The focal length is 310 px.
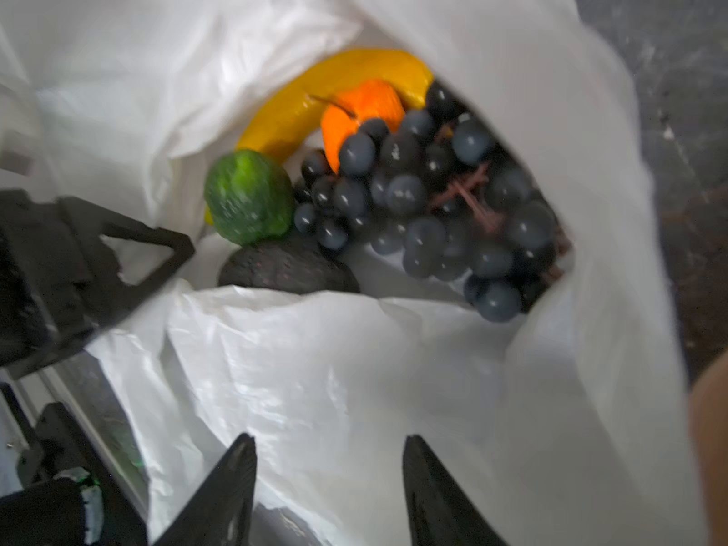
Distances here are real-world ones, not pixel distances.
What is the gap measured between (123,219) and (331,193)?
116mm

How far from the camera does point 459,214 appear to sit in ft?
0.490

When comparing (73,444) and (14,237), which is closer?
(14,237)

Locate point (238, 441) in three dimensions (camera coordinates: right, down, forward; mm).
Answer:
(-37, 45, 84)

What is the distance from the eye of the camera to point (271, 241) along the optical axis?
17.1 centimetres

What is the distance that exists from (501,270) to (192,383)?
0.152m

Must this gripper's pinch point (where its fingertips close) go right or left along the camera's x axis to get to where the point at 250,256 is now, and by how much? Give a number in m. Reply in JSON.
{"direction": "left", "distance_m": 0.053}

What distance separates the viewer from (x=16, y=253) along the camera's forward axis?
110 millimetres

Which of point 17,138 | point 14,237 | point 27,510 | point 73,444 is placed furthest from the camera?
point 73,444

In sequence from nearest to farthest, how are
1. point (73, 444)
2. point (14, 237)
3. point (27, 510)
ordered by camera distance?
point (14, 237), point (27, 510), point (73, 444)

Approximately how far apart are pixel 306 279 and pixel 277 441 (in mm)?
75

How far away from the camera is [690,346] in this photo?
147 millimetres

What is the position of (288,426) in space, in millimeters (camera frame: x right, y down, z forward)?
(-37, 69, 143)

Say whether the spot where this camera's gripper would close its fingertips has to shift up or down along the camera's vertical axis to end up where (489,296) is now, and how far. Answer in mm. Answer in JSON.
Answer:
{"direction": "up", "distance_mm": 41}

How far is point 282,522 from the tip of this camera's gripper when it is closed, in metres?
0.132

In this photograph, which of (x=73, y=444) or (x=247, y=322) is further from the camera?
(x=73, y=444)

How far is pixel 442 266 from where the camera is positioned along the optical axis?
0.493 feet

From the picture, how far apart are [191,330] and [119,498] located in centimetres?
18.7

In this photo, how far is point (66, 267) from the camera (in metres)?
0.122

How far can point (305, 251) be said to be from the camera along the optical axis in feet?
0.549

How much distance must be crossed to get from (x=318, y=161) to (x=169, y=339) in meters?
0.124

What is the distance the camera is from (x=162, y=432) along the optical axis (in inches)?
5.65

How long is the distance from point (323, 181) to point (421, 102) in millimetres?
71

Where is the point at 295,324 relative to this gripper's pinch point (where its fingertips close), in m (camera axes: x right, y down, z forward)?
(-0.022, -0.027, 0.051)

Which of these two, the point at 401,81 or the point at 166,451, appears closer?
the point at 166,451

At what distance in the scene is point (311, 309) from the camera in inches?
5.74

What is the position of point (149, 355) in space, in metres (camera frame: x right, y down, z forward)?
(-0.112, 0.040, 0.148)
